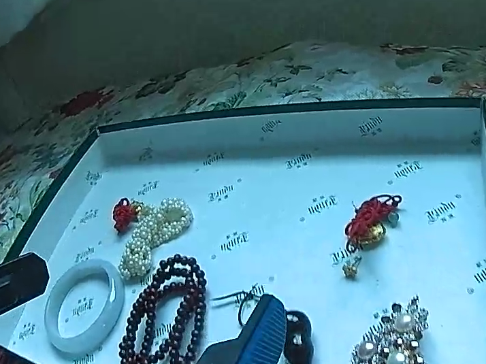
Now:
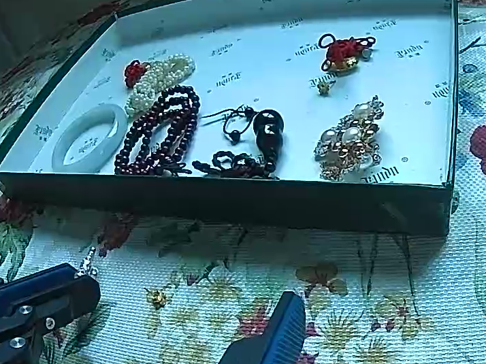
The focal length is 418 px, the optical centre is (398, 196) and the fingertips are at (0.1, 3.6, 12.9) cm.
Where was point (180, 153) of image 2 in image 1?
[193, 351]
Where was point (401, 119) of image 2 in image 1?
[444, 315]
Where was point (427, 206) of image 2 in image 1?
out of view
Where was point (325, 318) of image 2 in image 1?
out of view
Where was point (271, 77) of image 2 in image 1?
[285, 242]
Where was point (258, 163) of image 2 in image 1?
out of view
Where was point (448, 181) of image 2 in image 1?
out of view
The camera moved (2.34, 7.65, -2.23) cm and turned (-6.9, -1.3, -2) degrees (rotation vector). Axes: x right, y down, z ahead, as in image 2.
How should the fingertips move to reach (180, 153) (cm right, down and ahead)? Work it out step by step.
Match in image 1: (193, 351)
Lens distortion: too large to triangulate
Depth by eye ≈ 21.5 cm
Right of the camera ≈ -12.5 cm
Down from the camera ≈ -2.4 cm
From the fingertips = (right, down, depth) - fingertips = (-12.5, -2.4, 21.5) - (0.1, 3.6, 12.9) = (-12.6, -6.0, 8.6) cm
Would closing now pinch that exact spot? no
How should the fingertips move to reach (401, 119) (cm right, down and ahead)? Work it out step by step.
Match in image 1: (444, 315)
Lens distortion: small
With the camera's turn undone = (444, 315) rotated by (6.9, 1.3, 2) degrees = (449, 264)
Shift in y = 264 - 119 = 145 px
Pixels from centre = 264 - 196 = 68 px
Depth = (focal length × move down - pixels from centre × move ahead) / shift = (418 × 7.65 - 68 × (-2.23)) / 145 = (3197.7 - (-151.64)) / 145 = 3349.34 / 145 = 23.1 cm
Right of the camera = (x - centre x) × depth / focal length = (401 - 398) × 23.1 / 418 = 0.2 cm
Down from the camera = (y - centre y) × depth / focal length = (119 - 196) × 23.1 / 418 = -4.3 cm
From the fingertips = (right, down, depth) - fingertips = (0.2, -4.3, 23.1) - (0.1, 3.6, 12.9) = (0.1, -7.9, 10.2) cm
Would closing now pinch that exact spot? no
